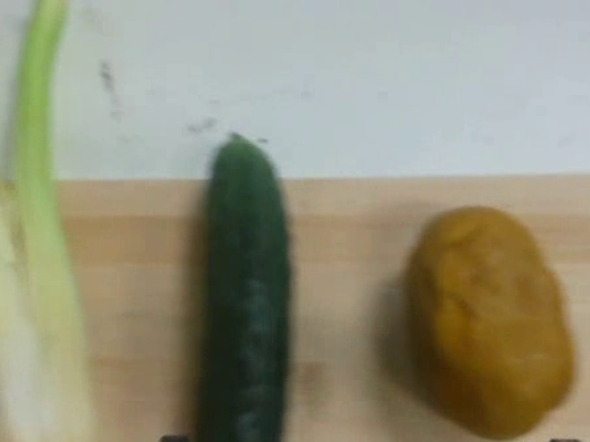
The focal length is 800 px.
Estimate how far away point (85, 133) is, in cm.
41.8
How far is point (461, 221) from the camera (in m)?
0.317
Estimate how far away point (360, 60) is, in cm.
41.9
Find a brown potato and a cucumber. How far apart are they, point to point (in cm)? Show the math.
Brown potato: pixel (490, 321), depth ≈ 29.2 cm
Cucumber: pixel (246, 343), depth ≈ 31.4 cm
Difference across the image ≈ 8.9 cm
Depth difference = 31.4 - 29.2 = 2.2 cm
Total distance = √(difference across the image² + depth difference²) = √(8.9² + 2.2²) = 9.2 cm
